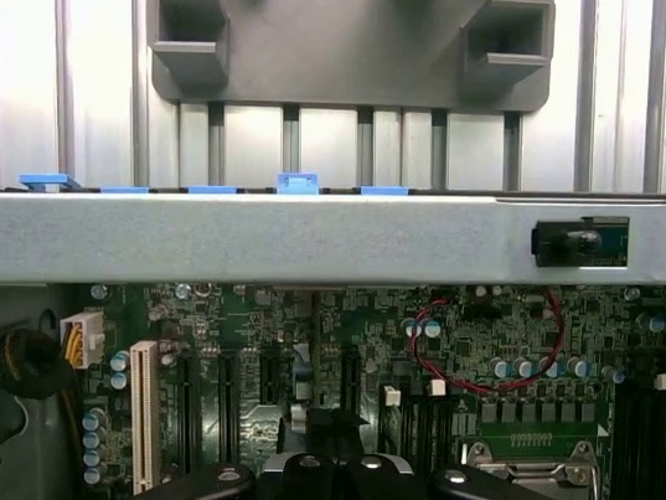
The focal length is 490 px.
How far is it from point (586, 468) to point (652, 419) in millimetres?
43

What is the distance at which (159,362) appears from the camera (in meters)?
0.24

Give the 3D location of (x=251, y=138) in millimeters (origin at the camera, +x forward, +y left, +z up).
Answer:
(260, 44, 59)

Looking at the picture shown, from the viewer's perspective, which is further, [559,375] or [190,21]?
[559,375]

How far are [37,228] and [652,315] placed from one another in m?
0.28

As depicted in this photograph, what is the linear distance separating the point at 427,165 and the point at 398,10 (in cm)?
8.1

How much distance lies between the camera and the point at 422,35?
0.26 metres

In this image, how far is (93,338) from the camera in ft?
0.71

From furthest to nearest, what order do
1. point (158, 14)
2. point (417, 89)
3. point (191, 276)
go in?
point (417, 89) > point (158, 14) > point (191, 276)

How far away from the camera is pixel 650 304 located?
0.26 m

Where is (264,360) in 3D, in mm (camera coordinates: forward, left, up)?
(238, 34, -55)

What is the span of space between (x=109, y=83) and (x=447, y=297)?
0.679 feet

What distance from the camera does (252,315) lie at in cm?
24.2

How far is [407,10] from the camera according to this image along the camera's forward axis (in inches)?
10.21

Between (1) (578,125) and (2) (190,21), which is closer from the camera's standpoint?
(2) (190,21)

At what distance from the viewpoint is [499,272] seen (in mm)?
96

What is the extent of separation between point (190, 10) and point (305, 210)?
0.18 meters

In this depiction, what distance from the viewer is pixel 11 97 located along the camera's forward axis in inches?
9.81

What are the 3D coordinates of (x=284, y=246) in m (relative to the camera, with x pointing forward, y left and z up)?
(0.093, 0.009, 0.001)

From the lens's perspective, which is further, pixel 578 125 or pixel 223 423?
pixel 578 125

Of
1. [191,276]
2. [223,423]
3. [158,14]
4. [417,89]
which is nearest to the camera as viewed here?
[191,276]

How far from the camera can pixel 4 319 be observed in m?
0.18

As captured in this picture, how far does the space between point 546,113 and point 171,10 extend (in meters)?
0.20
